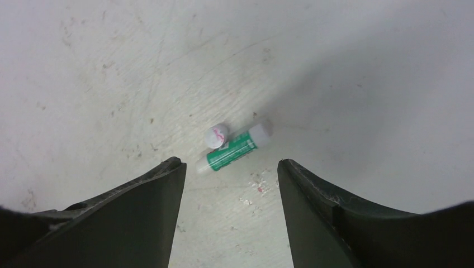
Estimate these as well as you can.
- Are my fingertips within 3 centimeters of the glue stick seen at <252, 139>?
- No
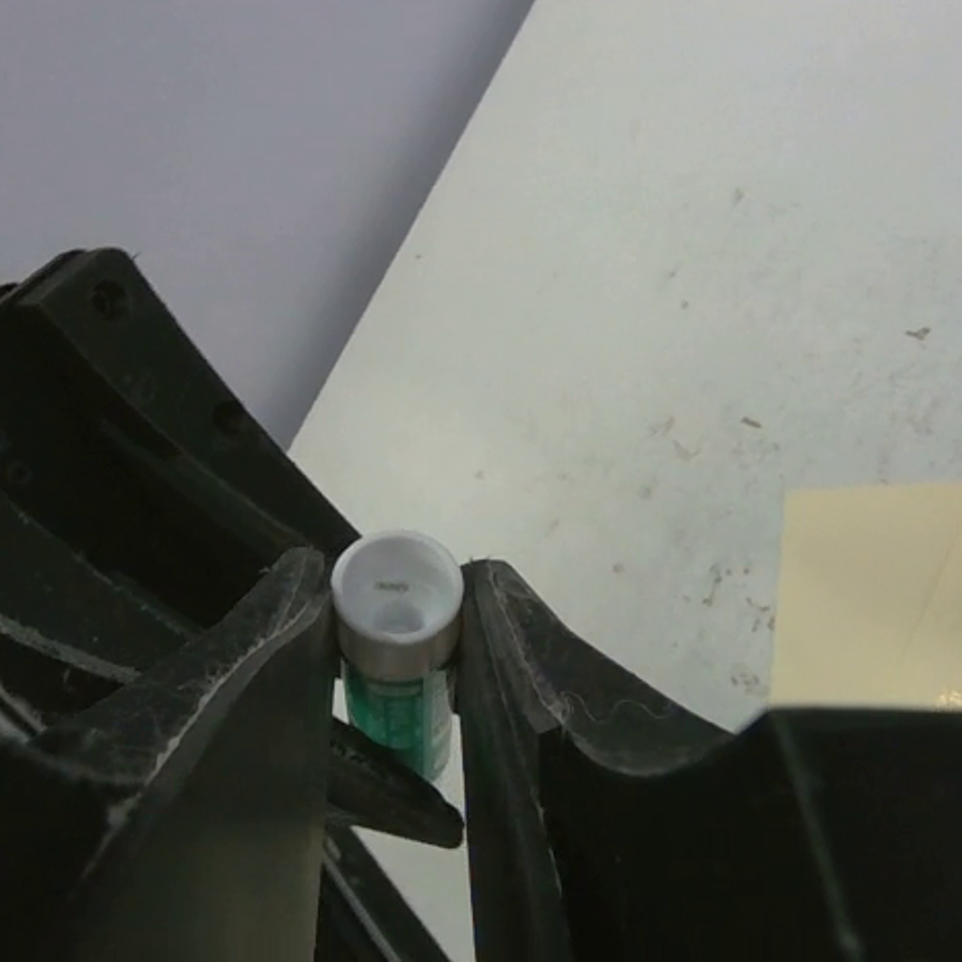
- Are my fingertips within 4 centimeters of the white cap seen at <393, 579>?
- Yes
